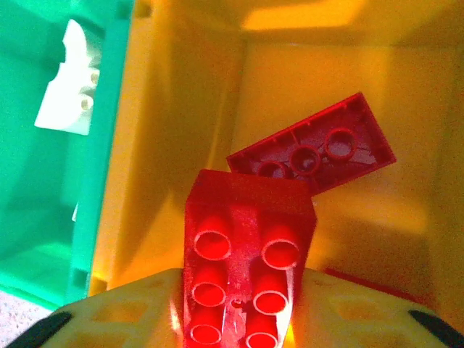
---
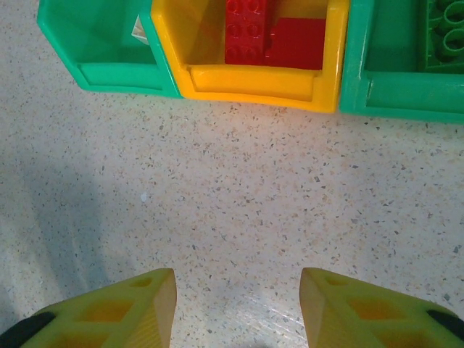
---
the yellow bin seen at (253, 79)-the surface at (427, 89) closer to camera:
the surface at (427, 89)
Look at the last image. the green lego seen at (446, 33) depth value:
167 mm
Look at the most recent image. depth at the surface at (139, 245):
282 mm
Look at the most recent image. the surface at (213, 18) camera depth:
228 mm
